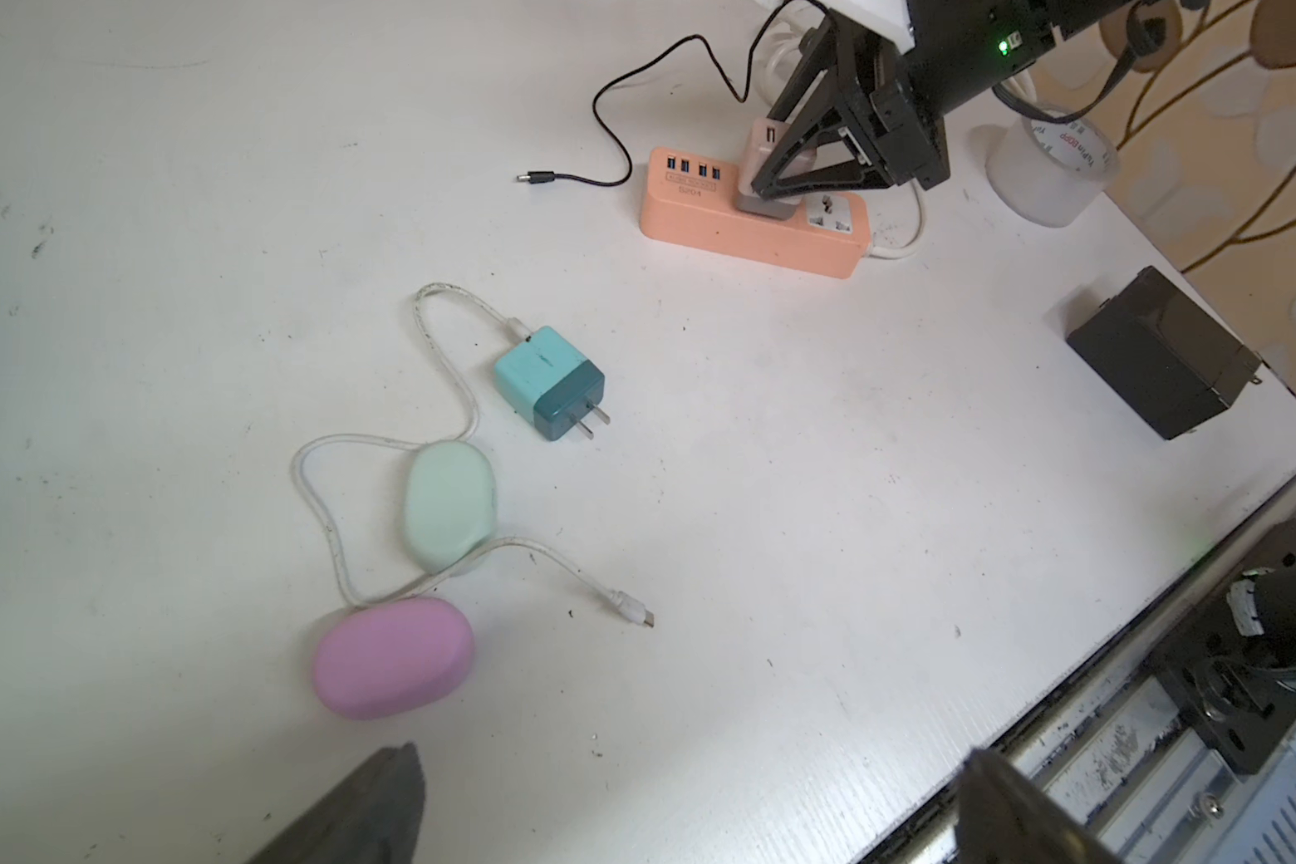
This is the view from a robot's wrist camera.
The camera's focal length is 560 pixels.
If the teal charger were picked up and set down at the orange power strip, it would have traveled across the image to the right.
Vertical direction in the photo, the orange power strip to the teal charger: down.
